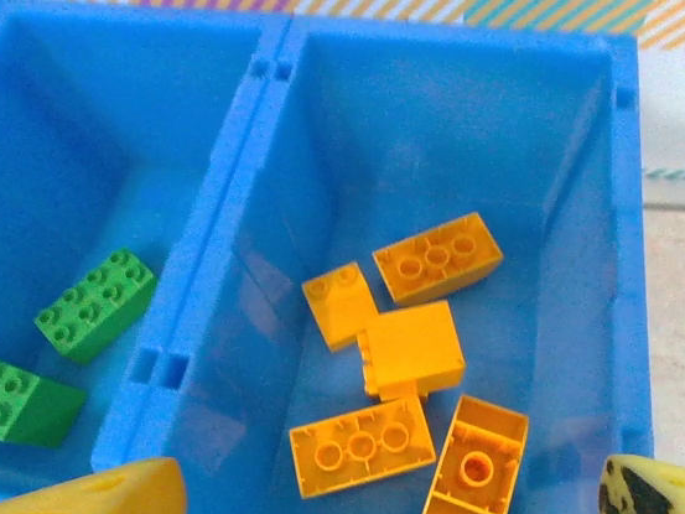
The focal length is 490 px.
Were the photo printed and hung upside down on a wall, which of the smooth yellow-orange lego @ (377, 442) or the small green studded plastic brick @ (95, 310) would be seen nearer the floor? The small green studded plastic brick
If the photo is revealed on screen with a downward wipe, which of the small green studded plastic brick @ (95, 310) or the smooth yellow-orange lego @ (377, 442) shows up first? The small green studded plastic brick
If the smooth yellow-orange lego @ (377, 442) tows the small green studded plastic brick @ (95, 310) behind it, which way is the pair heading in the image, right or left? Right
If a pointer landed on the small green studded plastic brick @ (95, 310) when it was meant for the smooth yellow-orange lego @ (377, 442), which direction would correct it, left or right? Right
